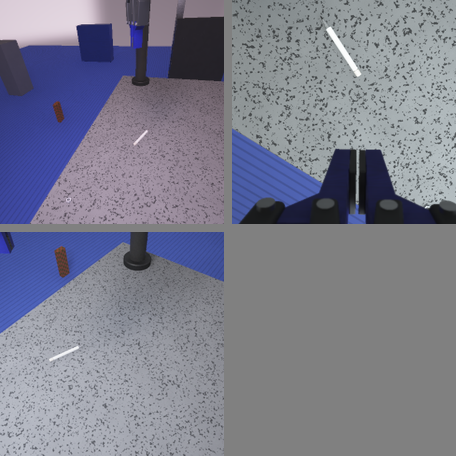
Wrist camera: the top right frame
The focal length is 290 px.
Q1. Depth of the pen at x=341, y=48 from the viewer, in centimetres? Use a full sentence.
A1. Looking through the camera, the pen at x=341, y=48 is about 36.6 centimetres away.

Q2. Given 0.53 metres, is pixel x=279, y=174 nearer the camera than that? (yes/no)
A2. No

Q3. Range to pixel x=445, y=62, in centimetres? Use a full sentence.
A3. In this image, the depth of pixel x=445, y=62 is roughly 37.3 centimetres.

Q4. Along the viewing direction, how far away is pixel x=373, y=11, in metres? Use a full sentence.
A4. Relative to the camera, pixel x=373, y=11 sits at a depth of 0.360 metres.

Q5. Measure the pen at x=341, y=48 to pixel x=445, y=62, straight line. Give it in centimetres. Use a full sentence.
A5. The vector from the pen at x=341, y=48 to pixel x=445, y=62 has a length of 13.9 centimetres.

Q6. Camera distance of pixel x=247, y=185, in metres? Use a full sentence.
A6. In this image, the depth of pixel x=247, y=185 is roughly 1.283 metres.

